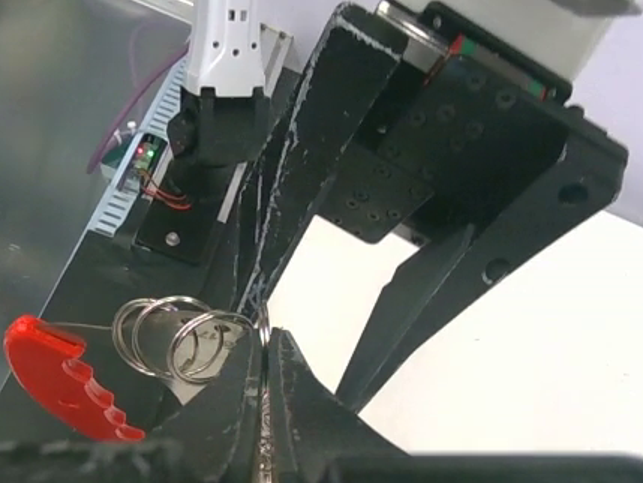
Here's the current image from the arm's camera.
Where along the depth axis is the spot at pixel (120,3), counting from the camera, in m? 0.759 m
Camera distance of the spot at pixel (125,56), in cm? 71.2 cm
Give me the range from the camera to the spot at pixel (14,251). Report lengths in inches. 20.5 in
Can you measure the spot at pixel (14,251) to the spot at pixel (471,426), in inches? 19.0 in
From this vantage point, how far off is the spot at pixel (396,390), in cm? 59.4 cm
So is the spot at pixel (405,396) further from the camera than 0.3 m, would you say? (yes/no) yes
